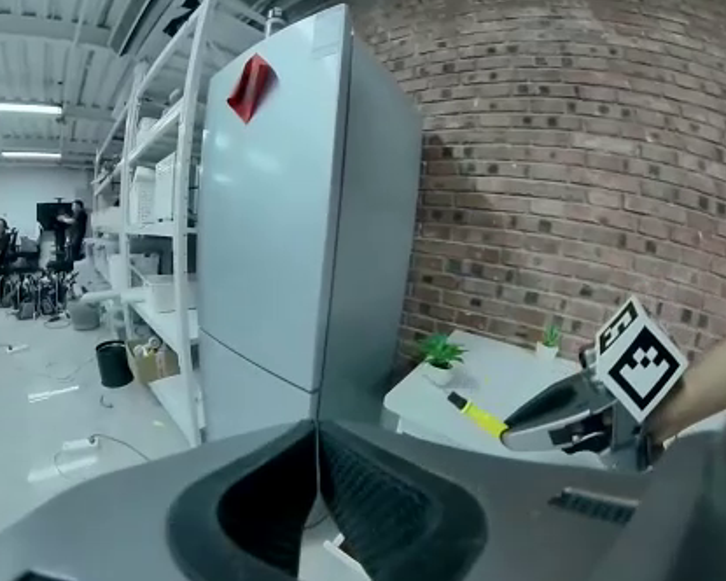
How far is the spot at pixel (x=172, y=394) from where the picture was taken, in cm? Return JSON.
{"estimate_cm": 104.3}
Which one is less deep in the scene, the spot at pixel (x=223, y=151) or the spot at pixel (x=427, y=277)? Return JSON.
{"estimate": "spot at pixel (x=223, y=151)"}
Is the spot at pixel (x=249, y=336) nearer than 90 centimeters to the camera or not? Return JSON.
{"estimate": true}
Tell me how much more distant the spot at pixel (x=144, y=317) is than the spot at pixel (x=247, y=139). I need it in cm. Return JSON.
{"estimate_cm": 44.6}
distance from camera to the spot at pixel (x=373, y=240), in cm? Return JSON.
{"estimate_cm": 67.2}
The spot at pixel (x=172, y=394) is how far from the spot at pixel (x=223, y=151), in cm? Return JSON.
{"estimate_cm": 116.6}
